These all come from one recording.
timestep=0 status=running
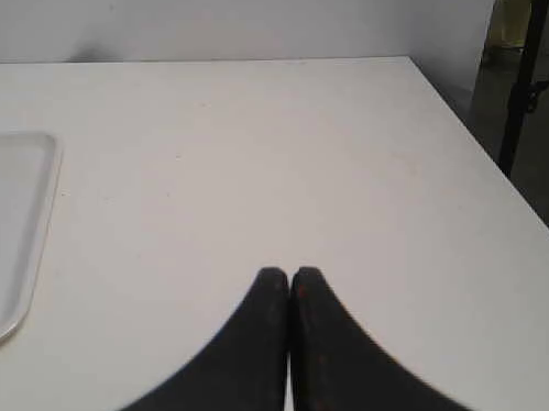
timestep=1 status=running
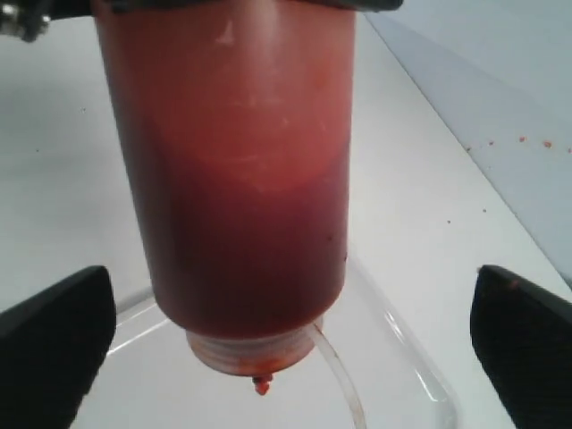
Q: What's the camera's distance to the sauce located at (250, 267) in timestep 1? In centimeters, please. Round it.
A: 10 centimeters
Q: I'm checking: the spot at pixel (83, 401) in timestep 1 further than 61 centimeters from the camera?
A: No
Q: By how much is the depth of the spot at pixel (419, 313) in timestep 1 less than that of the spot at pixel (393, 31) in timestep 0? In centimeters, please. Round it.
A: 31 centimeters
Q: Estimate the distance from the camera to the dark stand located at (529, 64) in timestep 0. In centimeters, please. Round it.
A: 76 centimeters
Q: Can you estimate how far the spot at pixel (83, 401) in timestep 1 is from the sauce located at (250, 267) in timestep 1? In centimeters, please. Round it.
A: 23 centimeters
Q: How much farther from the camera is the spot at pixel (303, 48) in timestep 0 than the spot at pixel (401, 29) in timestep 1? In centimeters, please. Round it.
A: 21 centimeters
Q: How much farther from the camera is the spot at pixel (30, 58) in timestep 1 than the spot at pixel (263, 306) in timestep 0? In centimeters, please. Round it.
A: 27 centimeters
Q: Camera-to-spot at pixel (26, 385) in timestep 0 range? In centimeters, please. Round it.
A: 31 centimeters
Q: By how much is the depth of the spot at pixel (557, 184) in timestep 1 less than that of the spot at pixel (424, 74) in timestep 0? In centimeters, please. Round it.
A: 32 centimeters
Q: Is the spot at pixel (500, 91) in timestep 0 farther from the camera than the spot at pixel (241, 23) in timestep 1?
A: Yes
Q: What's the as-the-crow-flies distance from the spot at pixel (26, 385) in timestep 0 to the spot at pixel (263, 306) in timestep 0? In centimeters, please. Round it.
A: 27 centimeters
